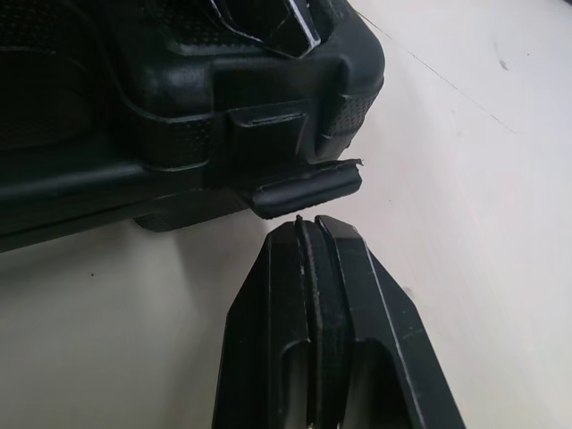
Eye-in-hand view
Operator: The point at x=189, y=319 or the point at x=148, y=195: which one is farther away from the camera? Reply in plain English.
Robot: It's the point at x=189, y=319.
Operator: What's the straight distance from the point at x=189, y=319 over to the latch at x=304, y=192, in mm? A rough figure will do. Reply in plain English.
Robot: I get 45mm.
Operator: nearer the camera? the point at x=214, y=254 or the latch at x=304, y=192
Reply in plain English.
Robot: Closer: the latch at x=304, y=192
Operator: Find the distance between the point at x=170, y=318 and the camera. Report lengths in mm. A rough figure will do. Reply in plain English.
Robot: I'd estimate 89mm.
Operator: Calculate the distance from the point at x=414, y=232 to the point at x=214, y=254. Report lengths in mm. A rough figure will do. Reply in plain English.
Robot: I'd say 71mm.
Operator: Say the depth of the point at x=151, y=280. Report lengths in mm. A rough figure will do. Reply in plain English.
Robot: I'd estimate 93mm.
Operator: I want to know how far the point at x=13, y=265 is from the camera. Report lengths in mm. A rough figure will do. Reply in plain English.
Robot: Depth: 83mm.
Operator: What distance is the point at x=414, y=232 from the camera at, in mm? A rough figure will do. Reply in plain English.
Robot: Approximately 126mm.
